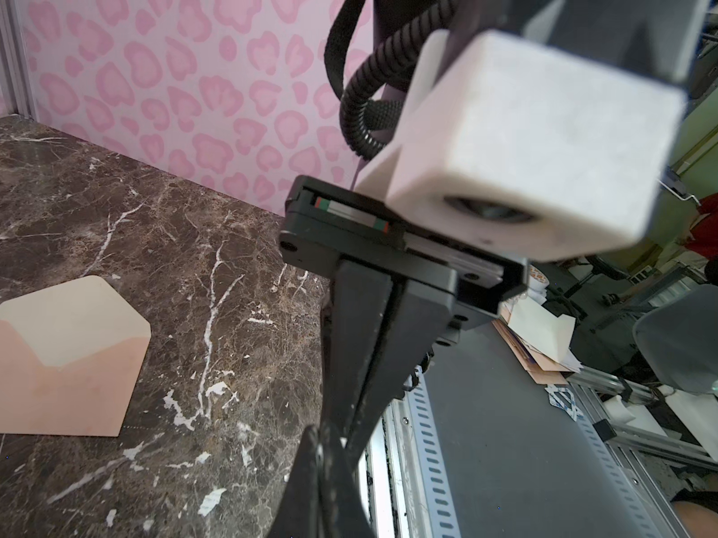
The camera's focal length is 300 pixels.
**Is the envelope sitting left or right of the fingertips? Tell me briefly.**
I'm going with left.

**How far does the hand have to reach forward to get level with the envelope? Measure in inches. Tell me briefly.**
Around 6.8 inches to go.

